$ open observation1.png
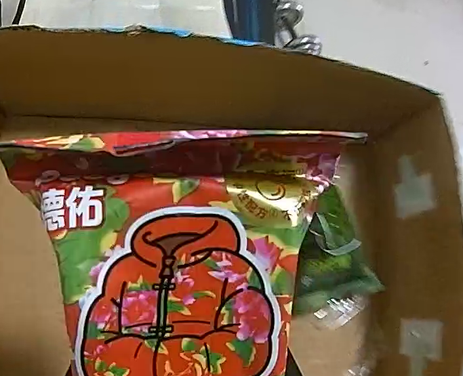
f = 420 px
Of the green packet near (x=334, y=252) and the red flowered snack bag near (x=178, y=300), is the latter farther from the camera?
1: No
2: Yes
1
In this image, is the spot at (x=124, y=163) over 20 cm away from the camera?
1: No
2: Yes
1
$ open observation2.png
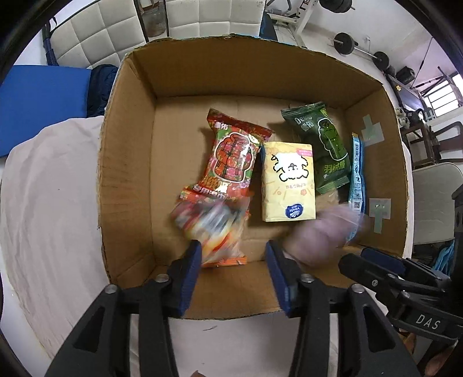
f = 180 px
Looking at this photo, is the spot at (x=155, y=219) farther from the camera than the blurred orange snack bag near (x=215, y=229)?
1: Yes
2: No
1
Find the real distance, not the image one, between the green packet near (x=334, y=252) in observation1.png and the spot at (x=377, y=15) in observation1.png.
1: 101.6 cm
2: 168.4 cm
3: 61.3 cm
2
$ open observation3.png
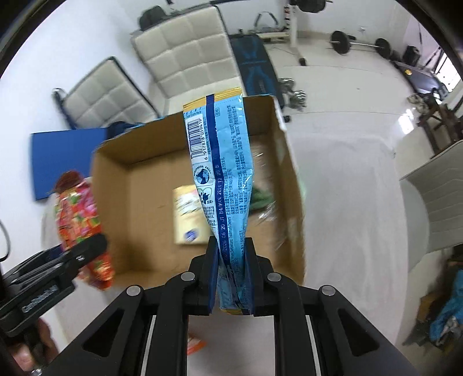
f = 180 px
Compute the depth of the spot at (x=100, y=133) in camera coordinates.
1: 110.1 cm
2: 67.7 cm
2
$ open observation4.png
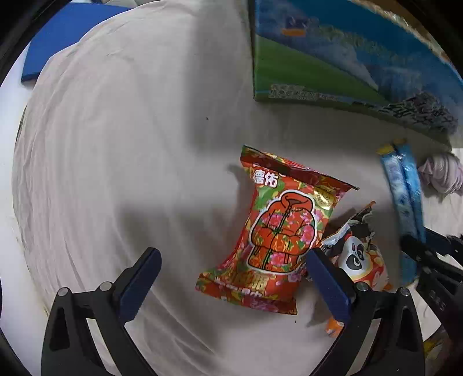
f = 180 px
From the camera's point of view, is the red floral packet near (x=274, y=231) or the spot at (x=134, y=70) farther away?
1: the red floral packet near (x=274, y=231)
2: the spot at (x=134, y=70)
2
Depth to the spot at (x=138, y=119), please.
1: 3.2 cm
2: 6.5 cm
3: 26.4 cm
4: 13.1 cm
4
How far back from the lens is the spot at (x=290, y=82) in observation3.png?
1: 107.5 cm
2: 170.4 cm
1
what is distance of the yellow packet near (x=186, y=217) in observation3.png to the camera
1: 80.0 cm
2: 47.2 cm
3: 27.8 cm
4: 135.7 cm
3
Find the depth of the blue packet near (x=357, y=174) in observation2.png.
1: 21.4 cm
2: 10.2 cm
1
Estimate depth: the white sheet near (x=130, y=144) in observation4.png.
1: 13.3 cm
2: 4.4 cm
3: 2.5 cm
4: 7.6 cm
1
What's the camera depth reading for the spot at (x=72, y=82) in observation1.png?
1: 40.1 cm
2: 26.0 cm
2
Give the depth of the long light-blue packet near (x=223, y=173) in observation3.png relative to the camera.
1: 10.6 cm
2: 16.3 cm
1
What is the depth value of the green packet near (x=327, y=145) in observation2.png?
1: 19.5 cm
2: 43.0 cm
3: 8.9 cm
1
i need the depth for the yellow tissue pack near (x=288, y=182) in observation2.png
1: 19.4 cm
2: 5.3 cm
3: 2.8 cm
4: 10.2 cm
1
